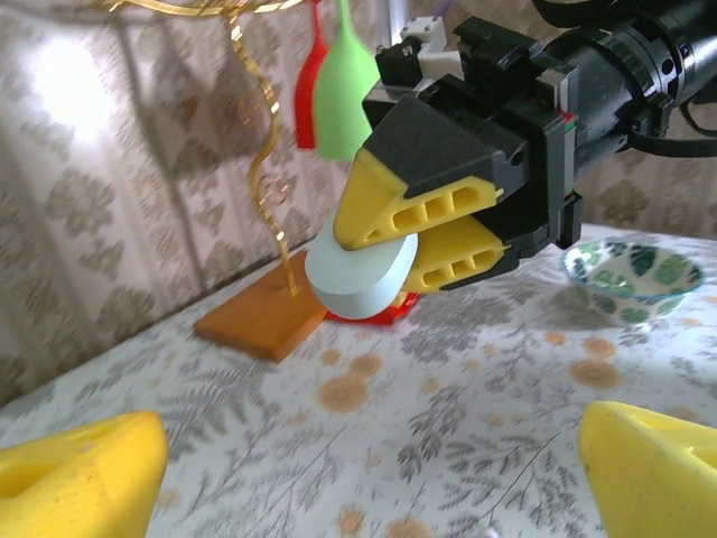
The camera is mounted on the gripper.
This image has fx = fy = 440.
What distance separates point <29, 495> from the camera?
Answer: 6.1cm.
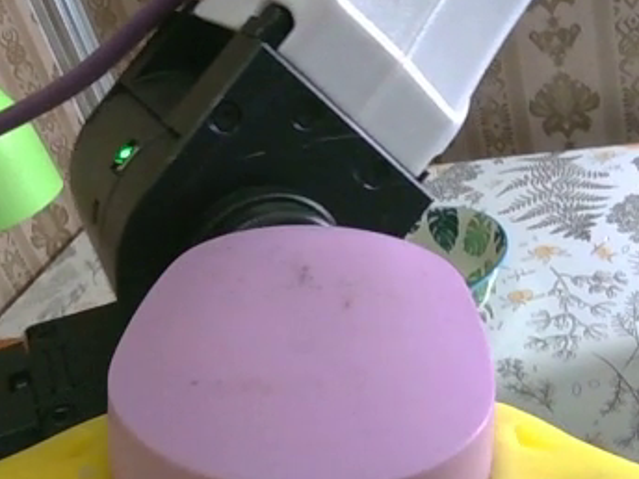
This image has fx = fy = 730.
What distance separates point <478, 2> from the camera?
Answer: 16.5cm.
